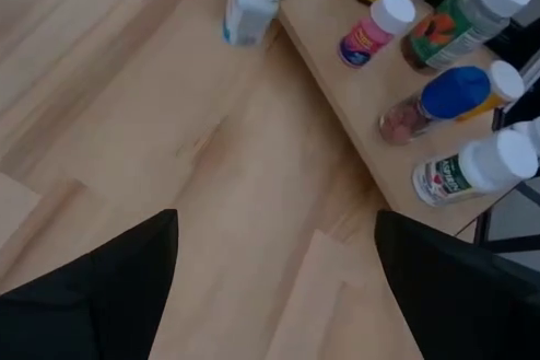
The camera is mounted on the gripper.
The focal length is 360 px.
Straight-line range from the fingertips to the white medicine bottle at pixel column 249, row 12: 237 mm.
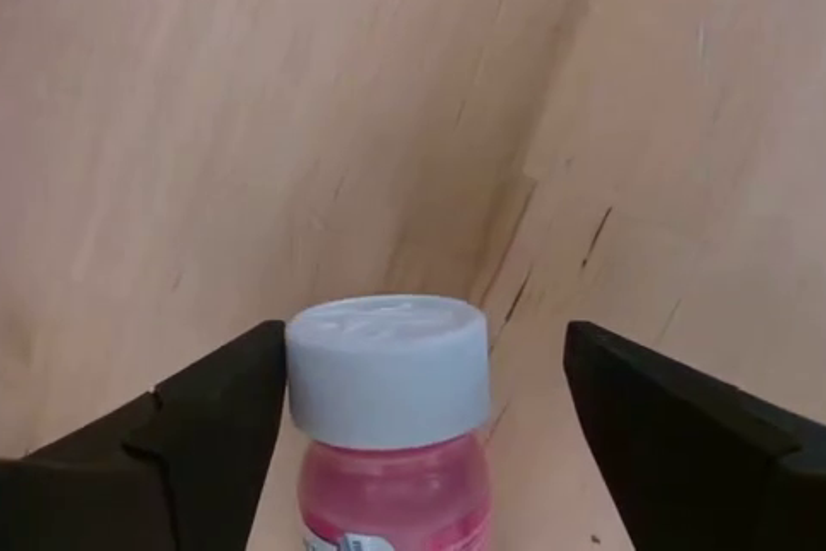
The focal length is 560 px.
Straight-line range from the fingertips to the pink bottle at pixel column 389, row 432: 26 mm.
